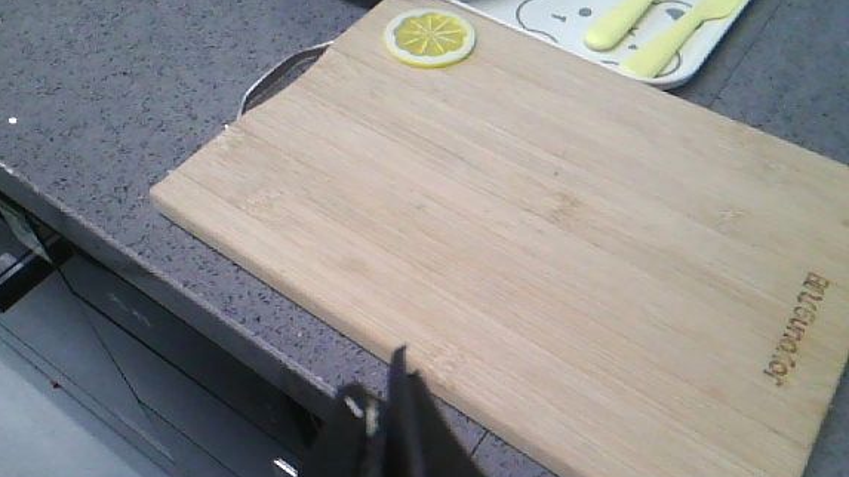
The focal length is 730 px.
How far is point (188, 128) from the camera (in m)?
0.443
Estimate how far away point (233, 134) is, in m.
0.416
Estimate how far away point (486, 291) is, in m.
0.350
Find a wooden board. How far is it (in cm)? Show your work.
Position in the image: (538, 257)
Endpoints: (311, 65), (828, 402)
Apparent size = sqrt((828 - 311)^2 + (402 - 65)^2) = 617 px
True size ≈ 32.1 cm
Depth = focal length * true size / apparent size = 730 * 32.1 / 617 = 38.0 cm
